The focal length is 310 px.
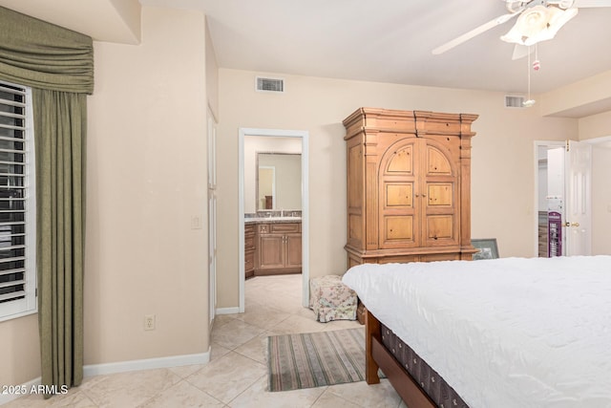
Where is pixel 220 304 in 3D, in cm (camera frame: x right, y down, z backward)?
(-98, 115, -351)

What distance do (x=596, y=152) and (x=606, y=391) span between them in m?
5.25

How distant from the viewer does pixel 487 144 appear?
14.0 ft

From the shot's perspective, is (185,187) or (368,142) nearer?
(185,187)

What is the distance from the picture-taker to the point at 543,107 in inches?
172

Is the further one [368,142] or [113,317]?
[368,142]

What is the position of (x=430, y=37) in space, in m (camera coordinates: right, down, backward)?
(1.15, -1.53, -2.82)

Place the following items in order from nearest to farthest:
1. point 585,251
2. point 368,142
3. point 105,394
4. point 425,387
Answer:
point 425,387 < point 105,394 < point 368,142 < point 585,251

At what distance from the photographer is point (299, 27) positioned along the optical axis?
267 cm

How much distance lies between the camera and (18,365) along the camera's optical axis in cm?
205

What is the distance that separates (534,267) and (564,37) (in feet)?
7.53

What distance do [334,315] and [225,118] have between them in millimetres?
2529

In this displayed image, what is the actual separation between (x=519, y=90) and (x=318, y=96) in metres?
2.85

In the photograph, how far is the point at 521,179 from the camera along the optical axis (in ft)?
14.2

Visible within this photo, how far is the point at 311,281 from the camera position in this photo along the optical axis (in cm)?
360

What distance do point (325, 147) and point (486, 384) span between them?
308 centimetres

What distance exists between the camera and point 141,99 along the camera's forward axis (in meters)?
2.37

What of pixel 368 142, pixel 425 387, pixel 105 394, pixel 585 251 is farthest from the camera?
pixel 585 251

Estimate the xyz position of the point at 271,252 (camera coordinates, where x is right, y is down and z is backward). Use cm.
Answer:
(-58, 83, -524)

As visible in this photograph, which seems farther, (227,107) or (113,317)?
(227,107)

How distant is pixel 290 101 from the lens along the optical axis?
3676 millimetres

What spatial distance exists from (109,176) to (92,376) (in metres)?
1.51

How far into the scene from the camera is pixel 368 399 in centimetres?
200
